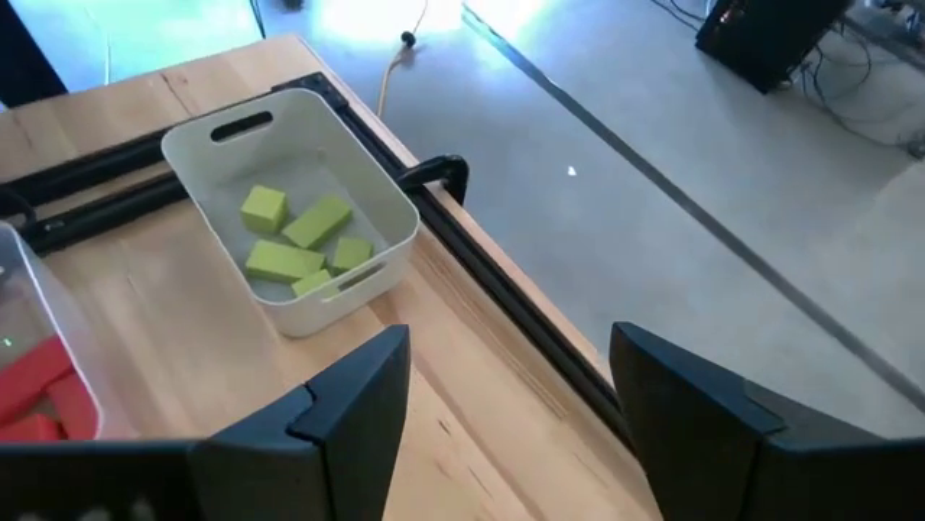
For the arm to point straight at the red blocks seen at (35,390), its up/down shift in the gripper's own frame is 5 in down.
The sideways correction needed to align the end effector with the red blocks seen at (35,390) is 12 in to the left.
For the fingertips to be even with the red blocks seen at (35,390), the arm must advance 7 in.
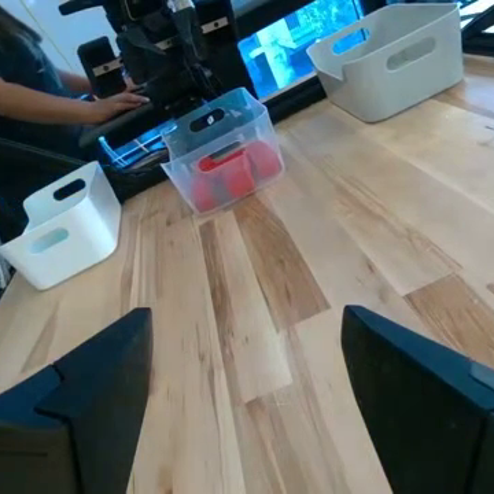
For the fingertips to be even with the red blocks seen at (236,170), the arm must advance 17 in.
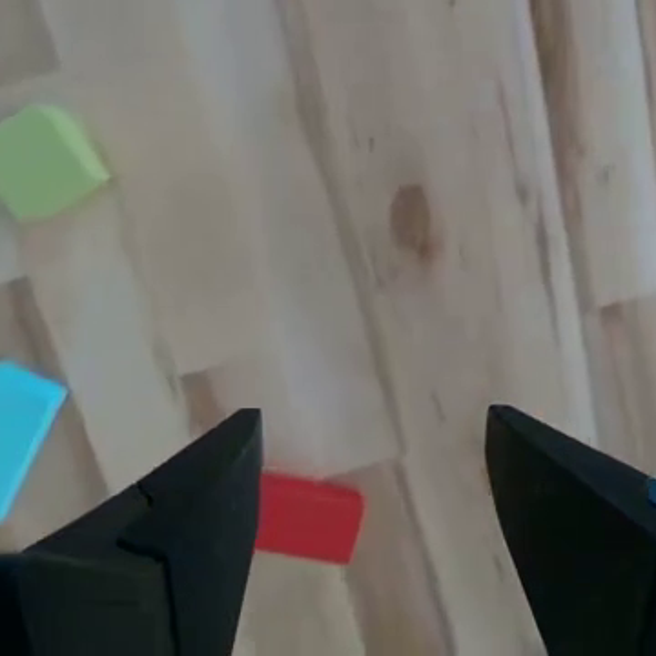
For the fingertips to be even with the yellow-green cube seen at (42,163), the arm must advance 4 in.
